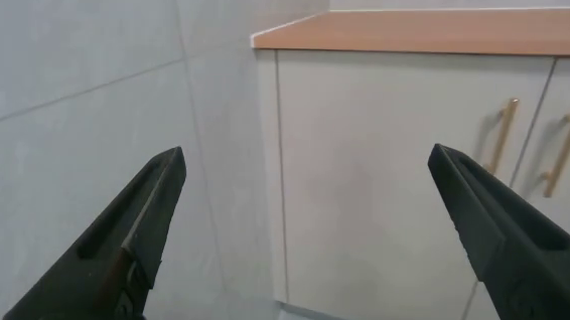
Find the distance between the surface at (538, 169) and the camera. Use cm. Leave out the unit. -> 51.7
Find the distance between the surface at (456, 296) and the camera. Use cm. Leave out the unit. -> 68.2
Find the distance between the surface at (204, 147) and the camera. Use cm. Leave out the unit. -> 47.7
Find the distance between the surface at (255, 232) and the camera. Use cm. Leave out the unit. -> 68.6
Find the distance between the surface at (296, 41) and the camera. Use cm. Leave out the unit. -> 55.7
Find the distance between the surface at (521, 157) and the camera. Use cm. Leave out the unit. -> 51.9
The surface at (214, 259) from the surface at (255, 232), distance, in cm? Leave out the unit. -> 16.1
